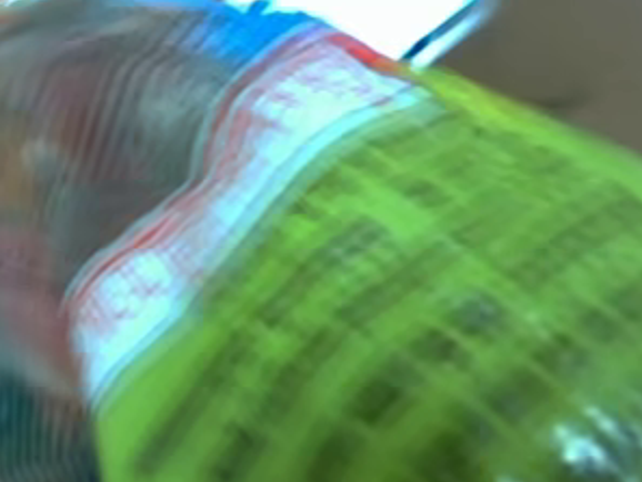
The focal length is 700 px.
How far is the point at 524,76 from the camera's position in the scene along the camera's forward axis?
0.458 m

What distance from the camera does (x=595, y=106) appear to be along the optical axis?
43.9 centimetres

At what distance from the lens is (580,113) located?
44.8cm

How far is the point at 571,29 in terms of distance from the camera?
422 millimetres

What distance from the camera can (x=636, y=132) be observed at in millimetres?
432

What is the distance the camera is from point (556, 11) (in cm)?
42.2

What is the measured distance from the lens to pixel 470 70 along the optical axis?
481 mm

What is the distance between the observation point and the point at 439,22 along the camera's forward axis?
38.0 cm
